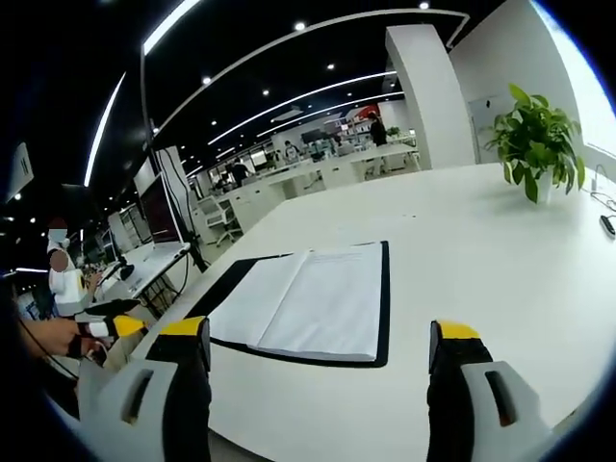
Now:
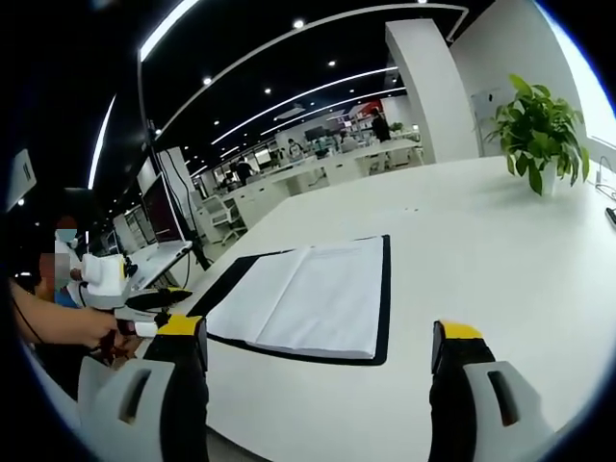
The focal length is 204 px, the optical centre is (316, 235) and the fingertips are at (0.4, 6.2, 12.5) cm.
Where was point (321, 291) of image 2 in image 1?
[322, 296]
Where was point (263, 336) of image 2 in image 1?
[264, 340]
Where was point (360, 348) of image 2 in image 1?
[361, 352]
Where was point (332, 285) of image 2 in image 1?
[333, 290]
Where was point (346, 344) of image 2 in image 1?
[347, 348]
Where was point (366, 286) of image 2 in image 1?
[366, 292]
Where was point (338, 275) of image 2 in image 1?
[338, 281]
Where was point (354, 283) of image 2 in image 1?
[355, 288]
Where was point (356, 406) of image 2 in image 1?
[359, 407]
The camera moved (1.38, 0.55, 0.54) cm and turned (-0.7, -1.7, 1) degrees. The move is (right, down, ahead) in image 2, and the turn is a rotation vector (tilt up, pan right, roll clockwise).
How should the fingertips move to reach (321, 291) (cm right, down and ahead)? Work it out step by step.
Same point in image 1: (322, 296)
Lens distortion: small
Corrected for the turn = (322, 296) rotated by (0.7, 1.7, -1) degrees = (329, 293)
Shift in x = 329 - 321 = 8 px, too small to triangulate
Depth ~ 35.3 cm
Right of the camera ~ 1.0 cm
Down from the camera ~ 9.9 cm
Offset = (right, down, depth) - fingertips = (1.0, 9.9, 35.3) - (0.4, 6.2, 12.5) = (0.6, 3.7, 22.8) cm
If I closed now, would that point be between the fingertips? no
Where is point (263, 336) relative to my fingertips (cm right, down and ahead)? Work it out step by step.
Same point in image 1: (264, 340)
Lens distortion: too large to triangulate
Depth ~ 29.5 cm
Right of the camera ~ -8.7 cm
Down from the camera ~ 16.5 cm
Offset = (right, down, depth) - fingertips = (-8.7, 16.5, 29.5) - (0.4, 6.2, 12.5) = (-9.1, 10.3, 17.0) cm
If I closed now, would that point be between the fingertips? no
